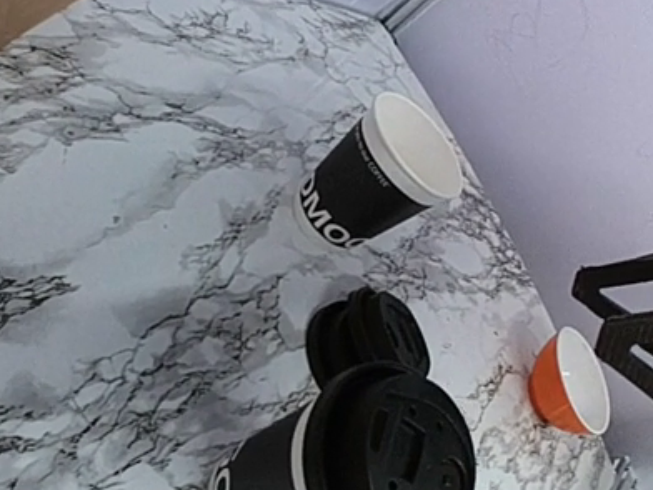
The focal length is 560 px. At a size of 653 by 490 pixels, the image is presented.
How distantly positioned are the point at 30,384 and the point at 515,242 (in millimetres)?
669

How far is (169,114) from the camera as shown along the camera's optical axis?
0.40 m

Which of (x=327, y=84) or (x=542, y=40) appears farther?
(x=542, y=40)

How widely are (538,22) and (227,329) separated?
621 millimetres

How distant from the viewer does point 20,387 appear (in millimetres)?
239

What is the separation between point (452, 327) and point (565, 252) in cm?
30.4

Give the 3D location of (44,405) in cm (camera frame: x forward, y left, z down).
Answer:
(24.3, 13.8, 7.7)

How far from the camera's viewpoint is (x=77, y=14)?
15.39 inches

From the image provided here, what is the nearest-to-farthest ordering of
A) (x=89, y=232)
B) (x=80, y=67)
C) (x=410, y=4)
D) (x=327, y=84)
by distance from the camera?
(x=89, y=232) → (x=80, y=67) → (x=327, y=84) → (x=410, y=4)

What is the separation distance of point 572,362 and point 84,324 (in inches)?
19.64

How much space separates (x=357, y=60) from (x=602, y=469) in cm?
57.7

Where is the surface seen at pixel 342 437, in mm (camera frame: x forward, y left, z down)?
(202, -7, 72)

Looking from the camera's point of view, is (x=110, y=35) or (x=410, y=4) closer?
(x=110, y=35)

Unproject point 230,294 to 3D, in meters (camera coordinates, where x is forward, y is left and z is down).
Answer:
(0.357, 0.062, 0.031)

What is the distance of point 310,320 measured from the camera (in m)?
0.39

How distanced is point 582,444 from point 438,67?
1.831ft

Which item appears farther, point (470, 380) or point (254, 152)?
point (470, 380)

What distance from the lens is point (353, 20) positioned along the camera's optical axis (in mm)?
720

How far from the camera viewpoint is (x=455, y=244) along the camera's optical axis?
0.59 meters

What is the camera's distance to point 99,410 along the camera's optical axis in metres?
0.26

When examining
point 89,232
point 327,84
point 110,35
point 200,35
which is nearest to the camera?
point 89,232

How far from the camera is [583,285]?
0.28 metres

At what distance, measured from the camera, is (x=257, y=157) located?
442mm
